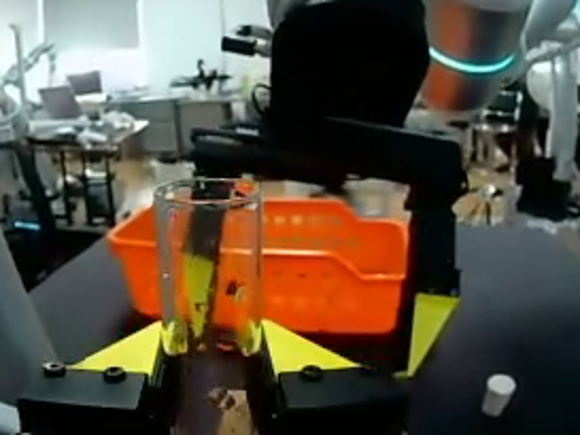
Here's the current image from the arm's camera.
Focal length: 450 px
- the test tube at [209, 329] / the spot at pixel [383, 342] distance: 32.9 cm
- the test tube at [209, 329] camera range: 10.0 cm
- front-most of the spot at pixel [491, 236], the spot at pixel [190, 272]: the spot at pixel [190, 272]
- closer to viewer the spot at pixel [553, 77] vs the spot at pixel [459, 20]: the spot at pixel [459, 20]
